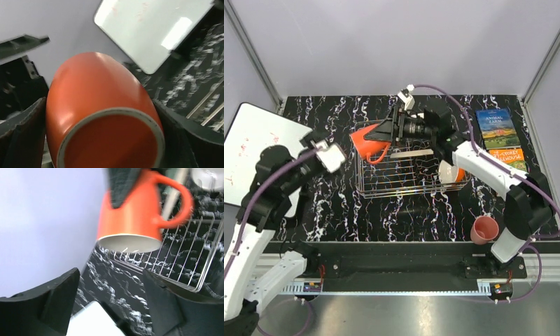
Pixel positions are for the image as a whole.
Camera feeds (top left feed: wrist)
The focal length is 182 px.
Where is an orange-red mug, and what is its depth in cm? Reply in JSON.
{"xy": [101, 118], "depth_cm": 8.6}
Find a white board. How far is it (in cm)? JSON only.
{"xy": [161, 11], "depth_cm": 48.2}
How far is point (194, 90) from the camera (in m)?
0.425
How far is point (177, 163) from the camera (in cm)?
8.9
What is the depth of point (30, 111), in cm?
10.9
